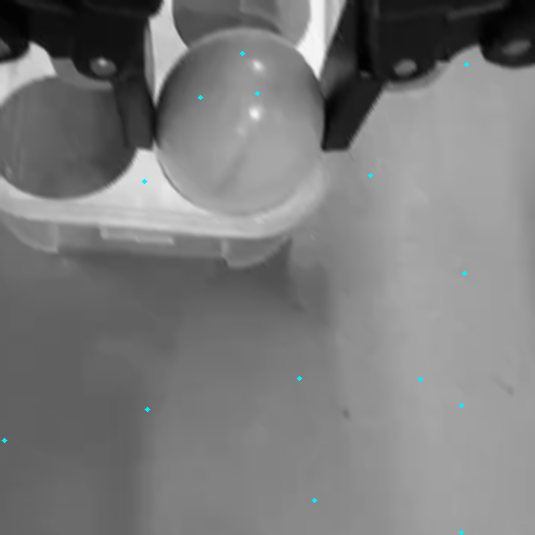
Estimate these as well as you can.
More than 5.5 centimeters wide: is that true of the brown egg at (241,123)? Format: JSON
{"estimate": false}
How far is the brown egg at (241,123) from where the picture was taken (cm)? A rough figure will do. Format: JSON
{"estimate_cm": 13}
